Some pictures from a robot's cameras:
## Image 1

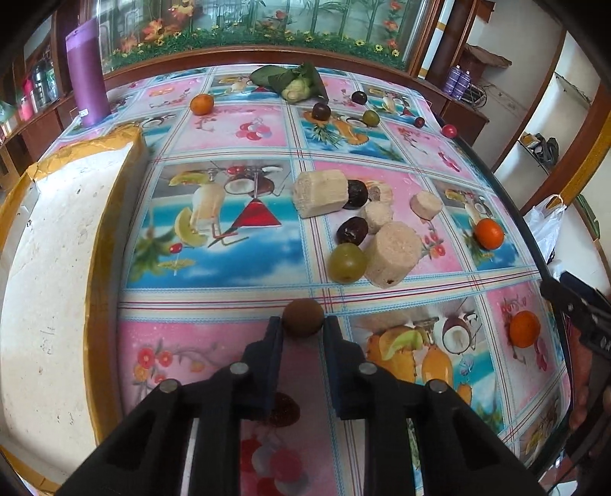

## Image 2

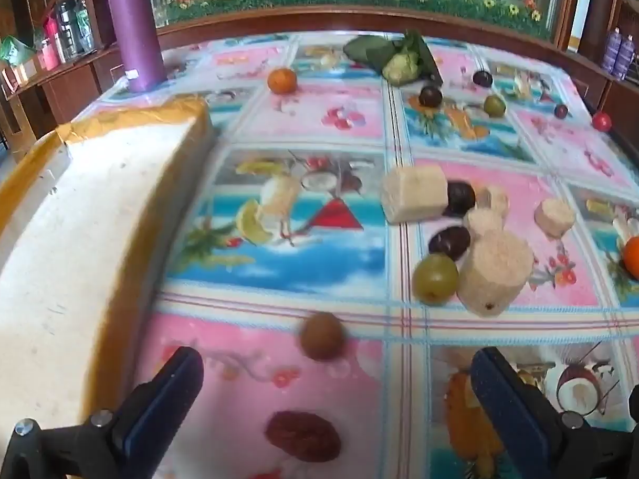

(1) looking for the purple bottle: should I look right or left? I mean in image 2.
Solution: left
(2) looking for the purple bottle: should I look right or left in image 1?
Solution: right
